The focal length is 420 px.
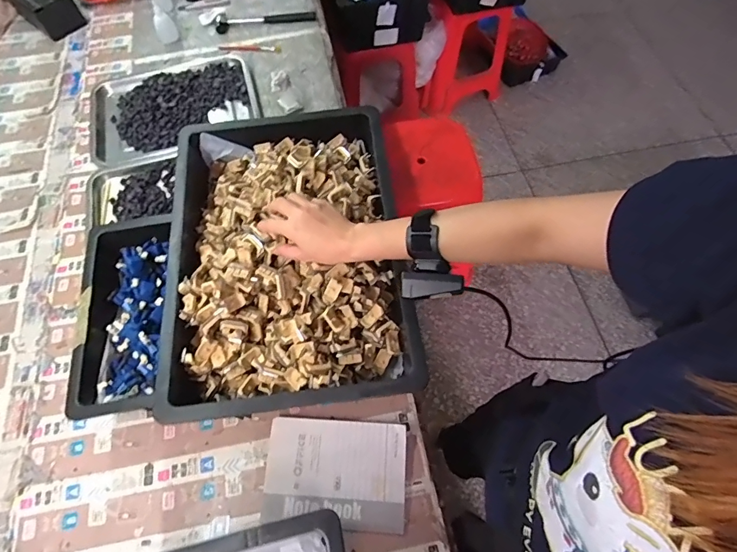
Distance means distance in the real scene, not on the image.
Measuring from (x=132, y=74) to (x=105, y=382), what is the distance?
0.785m

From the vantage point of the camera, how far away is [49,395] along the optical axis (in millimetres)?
682

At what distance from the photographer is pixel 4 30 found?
43.96 inches

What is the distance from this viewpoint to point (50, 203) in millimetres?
851

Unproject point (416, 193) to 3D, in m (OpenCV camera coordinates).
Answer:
(0.137, -0.236, 1.199)

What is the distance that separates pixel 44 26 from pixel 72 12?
0.082 metres

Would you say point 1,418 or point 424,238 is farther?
point 1,418

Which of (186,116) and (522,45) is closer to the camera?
(186,116)

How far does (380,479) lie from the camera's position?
1.966ft

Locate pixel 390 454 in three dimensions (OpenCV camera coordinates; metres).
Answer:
(0.033, 0.259, 0.608)

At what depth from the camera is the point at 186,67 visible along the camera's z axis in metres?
1.022

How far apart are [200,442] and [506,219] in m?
0.552

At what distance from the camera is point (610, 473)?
0.223m

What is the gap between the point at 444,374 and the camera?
4.842 ft

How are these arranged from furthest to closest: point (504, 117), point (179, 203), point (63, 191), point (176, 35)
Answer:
point (504, 117), point (176, 35), point (63, 191), point (179, 203)

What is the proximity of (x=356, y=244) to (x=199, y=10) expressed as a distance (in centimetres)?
102.4

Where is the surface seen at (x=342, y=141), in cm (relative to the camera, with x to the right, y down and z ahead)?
(-4.3, -22.3, 69.7)

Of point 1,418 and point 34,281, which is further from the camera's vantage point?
point 34,281

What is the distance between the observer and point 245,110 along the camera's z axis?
96.7 cm

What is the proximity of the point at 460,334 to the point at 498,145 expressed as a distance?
3.266 feet

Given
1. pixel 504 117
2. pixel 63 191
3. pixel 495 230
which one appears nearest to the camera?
pixel 495 230

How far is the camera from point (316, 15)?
1107 millimetres

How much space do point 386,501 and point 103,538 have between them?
402 mm
